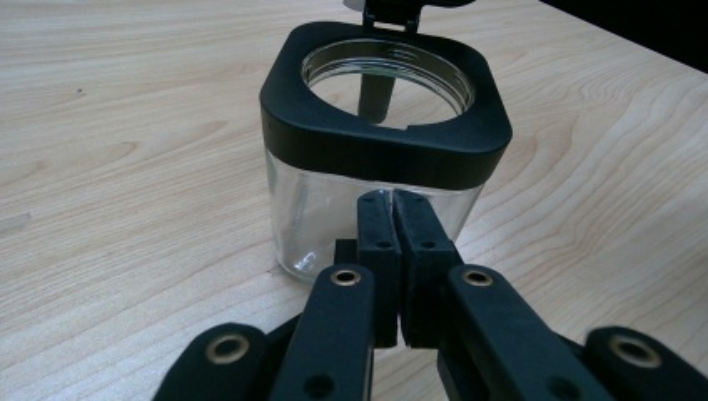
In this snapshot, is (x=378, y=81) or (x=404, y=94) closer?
(x=378, y=81)

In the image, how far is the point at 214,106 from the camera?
0.231 m

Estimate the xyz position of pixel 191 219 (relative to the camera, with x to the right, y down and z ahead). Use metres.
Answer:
(-0.076, 0.009, 0.169)

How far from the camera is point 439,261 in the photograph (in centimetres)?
7.5

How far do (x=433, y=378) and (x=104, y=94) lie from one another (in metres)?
0.246

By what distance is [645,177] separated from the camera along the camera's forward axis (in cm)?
22.9

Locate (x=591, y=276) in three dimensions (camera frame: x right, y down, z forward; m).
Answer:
(0.113, 0.036, 0.171)

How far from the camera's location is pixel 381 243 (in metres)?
0.078

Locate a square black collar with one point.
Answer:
(379, 126)

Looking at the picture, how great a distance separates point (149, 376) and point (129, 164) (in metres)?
0.112

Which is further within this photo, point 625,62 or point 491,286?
point 625,62

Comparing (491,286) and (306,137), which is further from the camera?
(306,137)

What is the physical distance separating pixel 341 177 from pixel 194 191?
0.379ft

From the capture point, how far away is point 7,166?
17.7 centimetres

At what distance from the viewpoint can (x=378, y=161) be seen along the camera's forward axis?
0.097 m

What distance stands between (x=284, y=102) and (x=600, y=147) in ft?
0.787

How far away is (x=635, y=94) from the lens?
12.11 inches

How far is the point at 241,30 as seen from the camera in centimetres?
31.1
